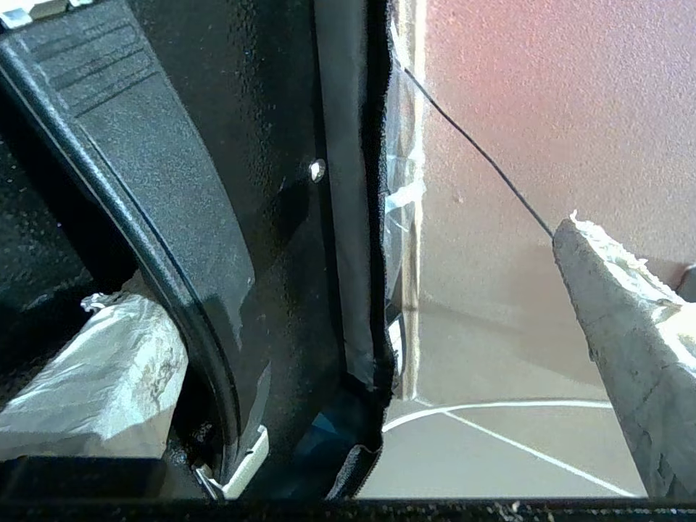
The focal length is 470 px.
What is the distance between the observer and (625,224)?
403 mm

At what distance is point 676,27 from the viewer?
0.314m

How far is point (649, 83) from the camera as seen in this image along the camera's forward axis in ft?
1.100

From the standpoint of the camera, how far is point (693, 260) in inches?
15.33

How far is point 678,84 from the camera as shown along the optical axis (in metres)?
0.329

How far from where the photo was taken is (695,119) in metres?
0.335

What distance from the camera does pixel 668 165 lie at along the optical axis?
1.179ft

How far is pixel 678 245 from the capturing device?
0.390m
